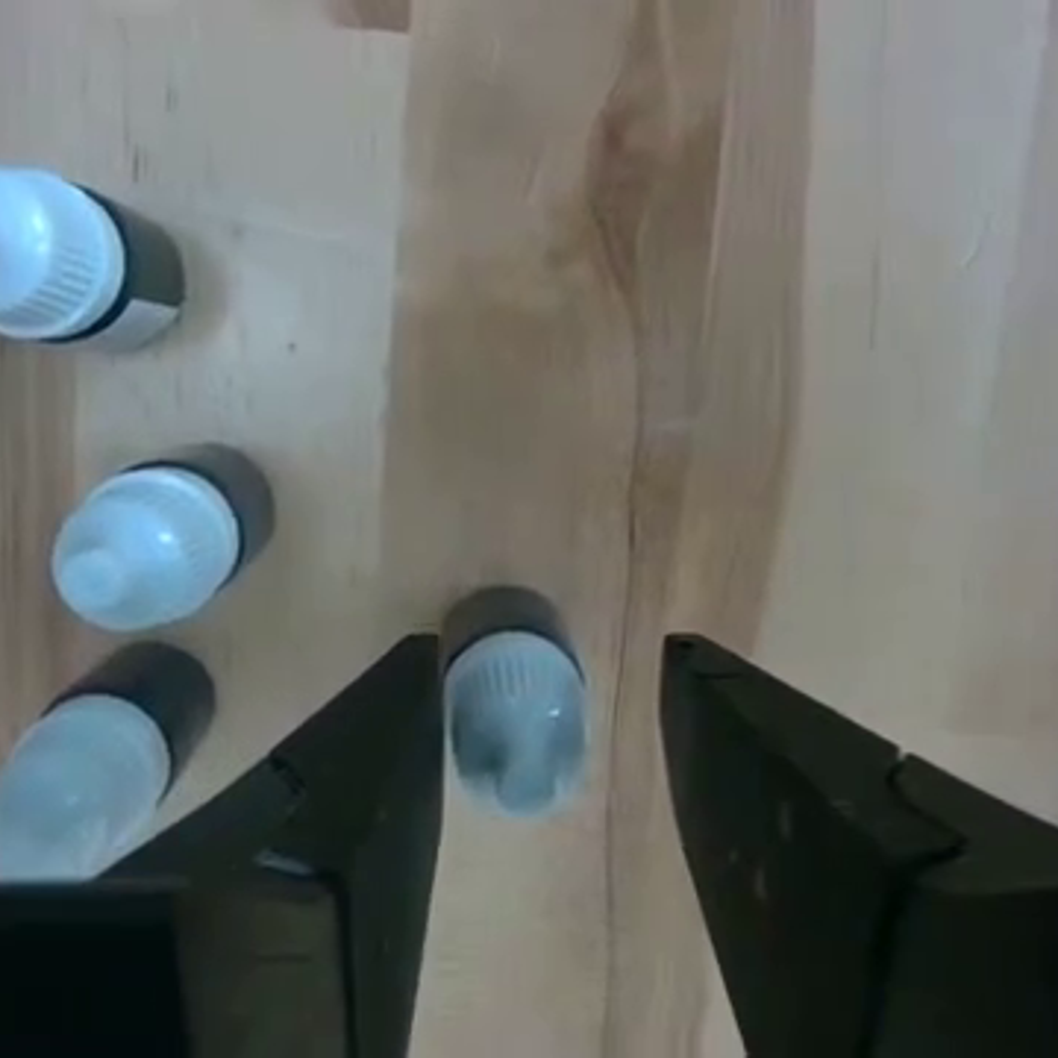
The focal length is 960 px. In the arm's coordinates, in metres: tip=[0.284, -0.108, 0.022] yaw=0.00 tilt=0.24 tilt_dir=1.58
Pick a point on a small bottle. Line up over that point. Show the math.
Small bottle: pixel (45, 260)
Going straight down, the gripper lands at: (570, 688)
Error right in the picture ≈ -0.054 m
Error up in the picture ≈ 0.046 m
Picture right, in the arm's axes = (cos(yaw), sin(yaw)) = (cos(0.00), sin(0.00)) = (1.000, 0.000)
Picture up, in the arm's axes = (-sin(yaw), cos(yaw)) = (0.000, 1.000)
Move = error right × picture right + error up × picture up = -0.054 × (1.000, 0.000) + 0.046 × (0.000, 1.000) = (-0.054, 0.046) m
Goal = tip + move = (0.284, -0.108) + (-0.054, 0.046) = (0.230, -0.062) m
Length of the move = √((-0.054)² + 0.046²) = 0.071 m
Already lined up (within 0.02 m)? 0.071 ≥ 0.02, so no
